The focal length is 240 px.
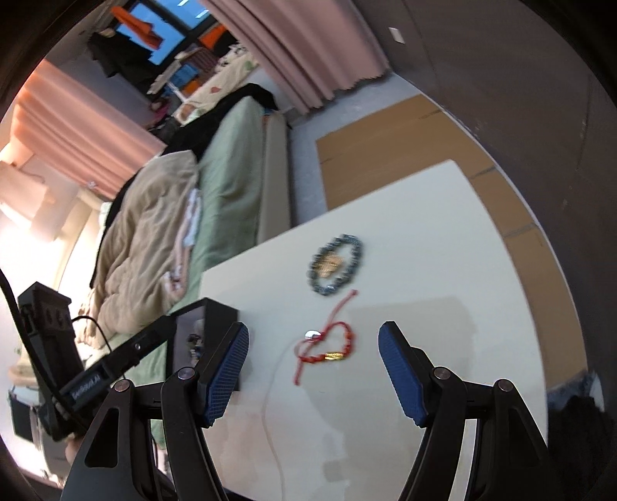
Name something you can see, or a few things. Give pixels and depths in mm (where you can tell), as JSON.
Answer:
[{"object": "grey bracelet", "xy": [336, 265]}, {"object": "red bracelet", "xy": [328, 349]}, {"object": "box", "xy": [216, 320], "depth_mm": 277}]

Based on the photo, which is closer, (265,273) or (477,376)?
(477,376)

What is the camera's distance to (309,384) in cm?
22.1

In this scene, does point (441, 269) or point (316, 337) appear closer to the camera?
point (441, 269)

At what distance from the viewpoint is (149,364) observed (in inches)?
16.72

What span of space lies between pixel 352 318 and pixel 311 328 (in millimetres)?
47

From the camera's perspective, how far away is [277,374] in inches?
9.65

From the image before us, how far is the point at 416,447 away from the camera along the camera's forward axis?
140 mm

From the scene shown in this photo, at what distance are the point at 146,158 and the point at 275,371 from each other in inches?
80.58

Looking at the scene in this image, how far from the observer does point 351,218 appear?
10.89 inches

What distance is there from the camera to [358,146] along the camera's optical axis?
1.006 metres

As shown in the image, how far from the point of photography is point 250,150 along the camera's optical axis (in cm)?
78.7

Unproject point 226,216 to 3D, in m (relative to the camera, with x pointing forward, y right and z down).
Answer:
(0.564, -0.214, -0.122)

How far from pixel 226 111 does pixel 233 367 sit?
1245 millimetres

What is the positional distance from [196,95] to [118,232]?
1.218 m

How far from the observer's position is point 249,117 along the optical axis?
881 mm

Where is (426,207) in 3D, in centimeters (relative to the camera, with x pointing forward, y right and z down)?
(22.5, 12.0, -6.0)

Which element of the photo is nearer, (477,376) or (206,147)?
(477,376)
